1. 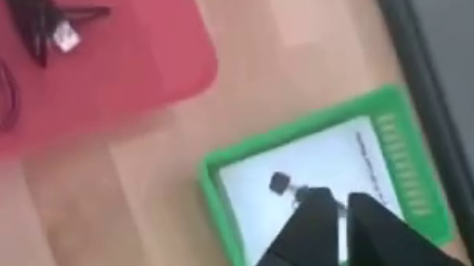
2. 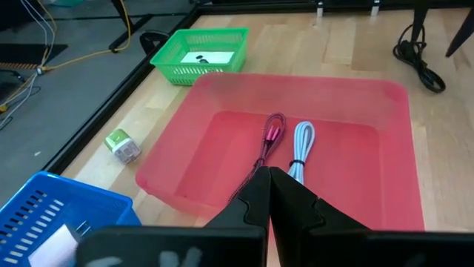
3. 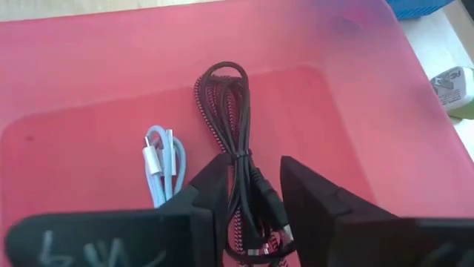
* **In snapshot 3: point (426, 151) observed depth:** 13cm
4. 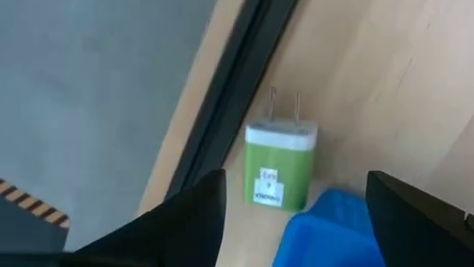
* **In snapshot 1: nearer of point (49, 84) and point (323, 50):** Point (49, 84)
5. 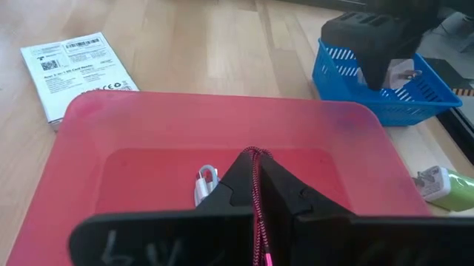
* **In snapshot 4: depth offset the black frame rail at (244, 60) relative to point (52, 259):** 13cm
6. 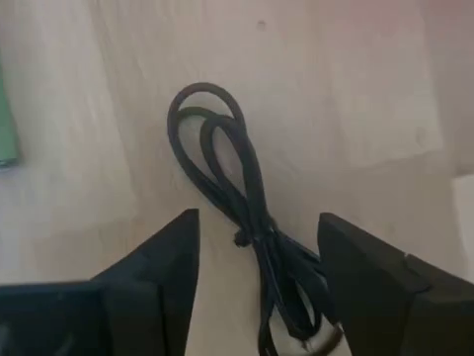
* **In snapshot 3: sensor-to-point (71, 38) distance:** 11cm
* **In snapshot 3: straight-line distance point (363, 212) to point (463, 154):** 10cm
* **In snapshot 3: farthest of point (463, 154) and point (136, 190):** Point (136, 190)
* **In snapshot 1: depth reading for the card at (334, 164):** 35cm
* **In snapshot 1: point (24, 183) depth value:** 29cm
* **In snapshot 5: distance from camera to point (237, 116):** 22cm
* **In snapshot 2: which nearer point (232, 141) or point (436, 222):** Point (436, 222)
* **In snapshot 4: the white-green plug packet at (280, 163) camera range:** 15cm
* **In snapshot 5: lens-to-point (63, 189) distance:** 16cm
